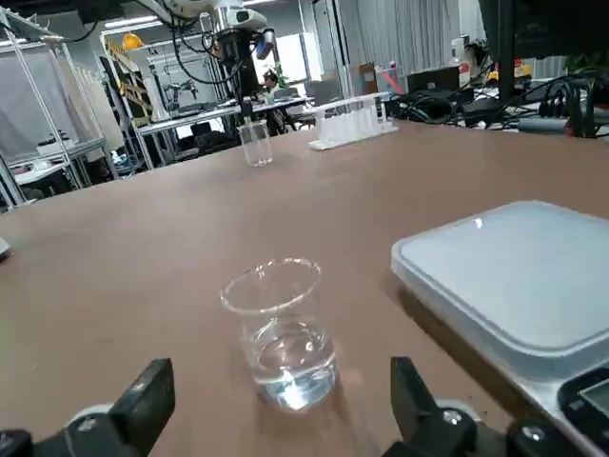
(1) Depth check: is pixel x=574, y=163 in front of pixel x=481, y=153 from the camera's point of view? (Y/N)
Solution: Y
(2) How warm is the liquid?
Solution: Can't tell from the photo.
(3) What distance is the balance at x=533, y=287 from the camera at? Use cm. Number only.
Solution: 21.0
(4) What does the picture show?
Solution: A glass beaker holding some clear liquid stands on a brown table in a lab, with a scale beside it and dark gripper fingers at the bottom edge.
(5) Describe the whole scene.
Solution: A brown tabletop fills most of the view, with a beaker of clear liquid in front and a scale on the right. Further back are another clear container, a white rack of tubes and a tangle of dark cables. Behind the table are a robot arm, metal frames and work benches.
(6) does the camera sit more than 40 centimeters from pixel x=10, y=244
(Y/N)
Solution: Y
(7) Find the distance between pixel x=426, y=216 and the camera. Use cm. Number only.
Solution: 42.3
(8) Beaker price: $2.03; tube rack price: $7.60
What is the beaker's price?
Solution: The beaker's price is $2.03.
